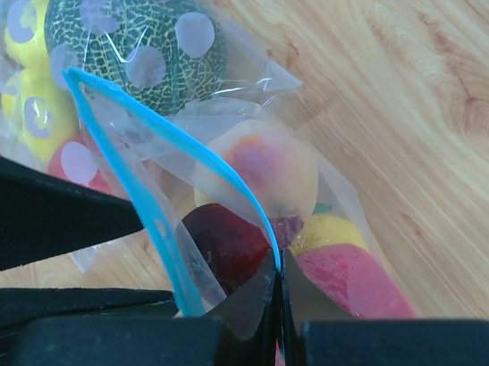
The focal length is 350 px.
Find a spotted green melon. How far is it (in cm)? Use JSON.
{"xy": [162, 48], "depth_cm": 20.2}
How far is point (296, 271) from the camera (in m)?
0.116
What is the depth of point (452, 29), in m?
0.296
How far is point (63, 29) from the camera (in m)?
0.198
